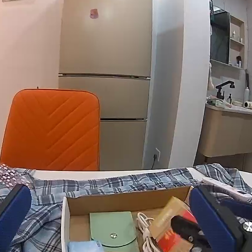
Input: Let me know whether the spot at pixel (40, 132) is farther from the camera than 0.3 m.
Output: Yes
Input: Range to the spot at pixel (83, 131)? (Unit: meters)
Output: 0.585 m
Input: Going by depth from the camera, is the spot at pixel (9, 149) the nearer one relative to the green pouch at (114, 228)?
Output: No
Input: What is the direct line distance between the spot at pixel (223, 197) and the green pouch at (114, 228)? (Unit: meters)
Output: 0.238 m
